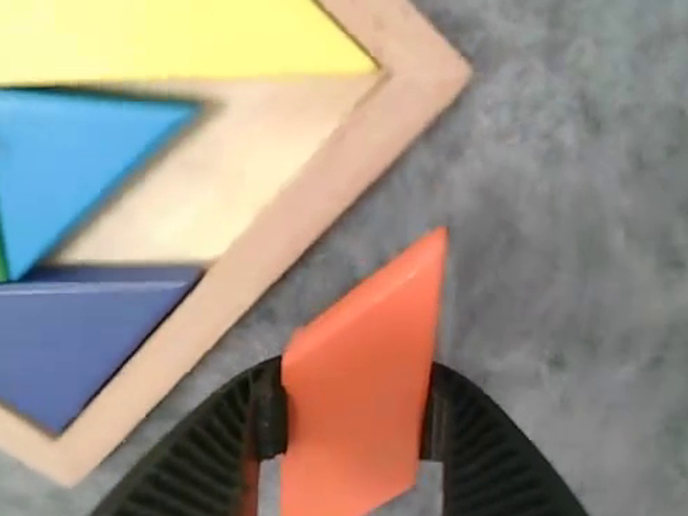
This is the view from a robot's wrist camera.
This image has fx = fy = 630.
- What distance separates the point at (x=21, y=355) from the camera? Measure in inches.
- approx. 5.1 in
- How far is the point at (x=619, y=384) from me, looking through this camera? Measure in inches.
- approx. 5.2 in
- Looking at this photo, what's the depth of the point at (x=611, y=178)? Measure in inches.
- approx. 4.6 in
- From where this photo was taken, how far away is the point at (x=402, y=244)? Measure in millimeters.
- approx. 124 mm
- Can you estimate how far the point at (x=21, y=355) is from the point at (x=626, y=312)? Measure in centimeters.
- approx. 12.1 cm
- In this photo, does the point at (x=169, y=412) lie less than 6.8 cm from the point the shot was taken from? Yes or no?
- no
